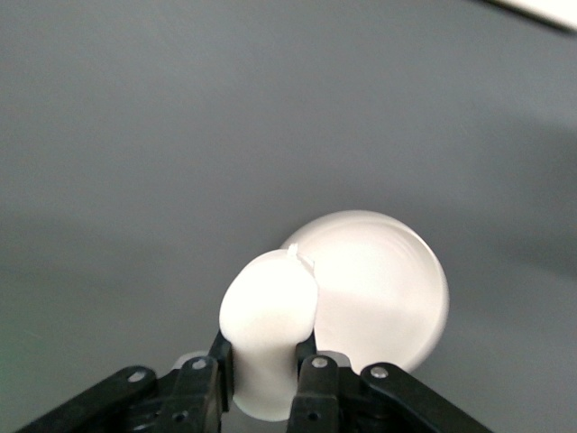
> Report the depth value at the plate near 378,288. [m] A rough figure will do.
0.40
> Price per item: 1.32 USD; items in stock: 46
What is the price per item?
The price per item is 1.32 USD.
> How distant is the point at 414,32 from the plate near 378,288 (m)? A rough figure will do.
0.28
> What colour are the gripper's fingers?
Black
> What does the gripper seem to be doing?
It seems to be picking up or placing a rounded object next to a round dish.
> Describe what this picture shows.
A two-fingered gripper has a smooth, pale, rounded object between its fingers, with a round whitish dish-like item beside it on a plain grey surface.
